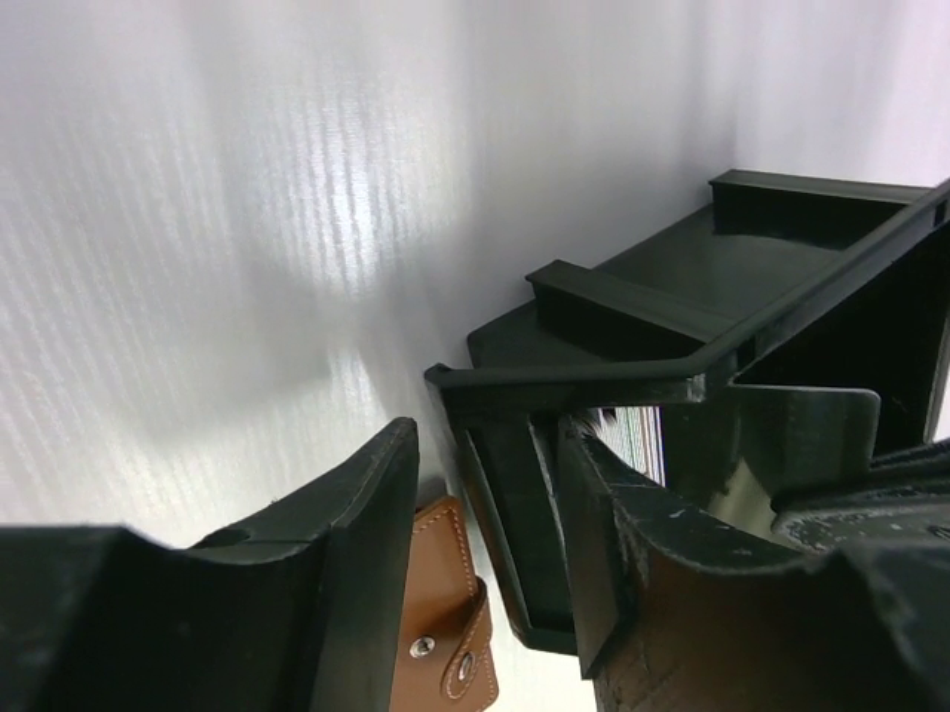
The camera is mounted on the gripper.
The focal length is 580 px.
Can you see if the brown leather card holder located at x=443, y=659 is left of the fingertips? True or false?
True
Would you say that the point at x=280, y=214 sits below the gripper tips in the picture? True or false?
False
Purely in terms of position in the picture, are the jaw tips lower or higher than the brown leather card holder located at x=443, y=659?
Higher
